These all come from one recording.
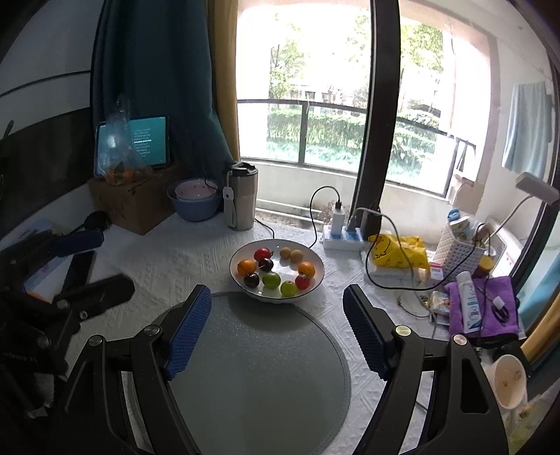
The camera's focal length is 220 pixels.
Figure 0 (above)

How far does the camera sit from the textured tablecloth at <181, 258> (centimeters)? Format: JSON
{"answer_cm": 43.6}
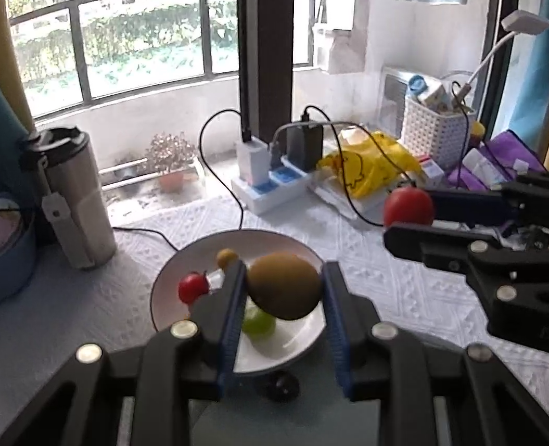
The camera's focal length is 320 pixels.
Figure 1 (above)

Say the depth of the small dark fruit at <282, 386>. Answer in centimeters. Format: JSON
{"answer_cm": 23.1}
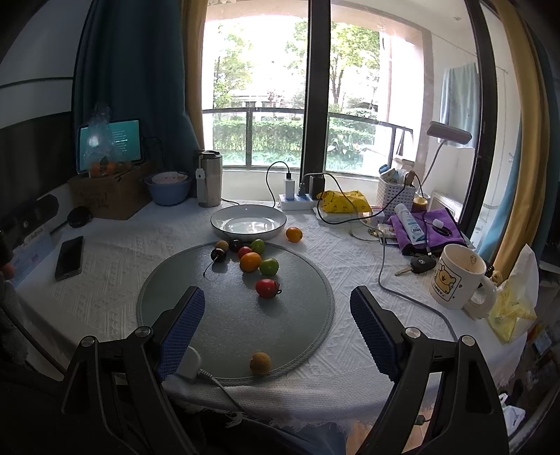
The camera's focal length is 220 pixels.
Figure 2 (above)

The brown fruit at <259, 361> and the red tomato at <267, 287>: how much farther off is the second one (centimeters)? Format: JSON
{"answer_cm": 10.6}
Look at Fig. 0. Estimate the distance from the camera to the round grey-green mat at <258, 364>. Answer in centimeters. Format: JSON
{"answer_cm": 25.4}
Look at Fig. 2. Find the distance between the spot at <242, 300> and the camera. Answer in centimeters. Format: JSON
{"answer_cm": 30.9}
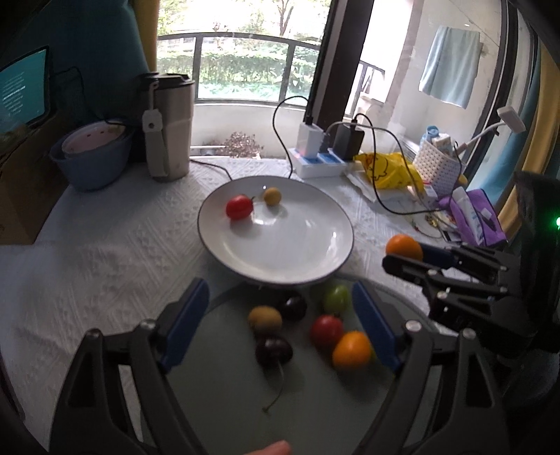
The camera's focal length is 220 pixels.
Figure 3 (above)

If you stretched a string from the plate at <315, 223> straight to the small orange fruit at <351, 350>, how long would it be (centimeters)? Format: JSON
{"answer_cm": 16.9}
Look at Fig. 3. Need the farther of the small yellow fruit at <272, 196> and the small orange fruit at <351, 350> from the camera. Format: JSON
{"answer": "small yellow fruit"}
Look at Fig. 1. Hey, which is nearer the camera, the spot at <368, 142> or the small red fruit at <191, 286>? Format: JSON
{"answer": "small red fruit at <191, 286>"}
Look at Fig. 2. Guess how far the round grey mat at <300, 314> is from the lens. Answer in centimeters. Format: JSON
{"answer_cm": 28.7}
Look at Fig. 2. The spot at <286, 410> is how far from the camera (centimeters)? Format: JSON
{"answer_cm": 16.4}
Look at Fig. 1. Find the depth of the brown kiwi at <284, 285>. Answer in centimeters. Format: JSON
{"answer_cm": 11.1}
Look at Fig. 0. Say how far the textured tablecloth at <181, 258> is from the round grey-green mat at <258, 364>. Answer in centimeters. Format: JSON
{"answer_cm": 28.6}
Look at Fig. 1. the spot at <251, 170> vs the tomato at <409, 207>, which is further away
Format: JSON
{"answer": "spot at <251, 170>"}
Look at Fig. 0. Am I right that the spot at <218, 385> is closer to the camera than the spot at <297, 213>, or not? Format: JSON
{"answer": true}
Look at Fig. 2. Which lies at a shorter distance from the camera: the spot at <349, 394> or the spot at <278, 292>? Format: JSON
{"answer": "spot at <349, 394>"}
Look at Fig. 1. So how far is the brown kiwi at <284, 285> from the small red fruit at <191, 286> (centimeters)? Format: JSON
{"answer_cm": 21.1}
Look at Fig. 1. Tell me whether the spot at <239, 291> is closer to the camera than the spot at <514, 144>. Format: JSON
{"answer": true}
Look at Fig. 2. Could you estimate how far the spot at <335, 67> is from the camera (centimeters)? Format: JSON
{"answer_cm": 164.2}
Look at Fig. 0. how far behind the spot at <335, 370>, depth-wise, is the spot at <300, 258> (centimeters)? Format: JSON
{"answer_cm": 19.7}
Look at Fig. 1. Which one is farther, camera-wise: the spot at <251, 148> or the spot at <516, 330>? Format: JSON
{"answer": "spot at <251, 148>"}
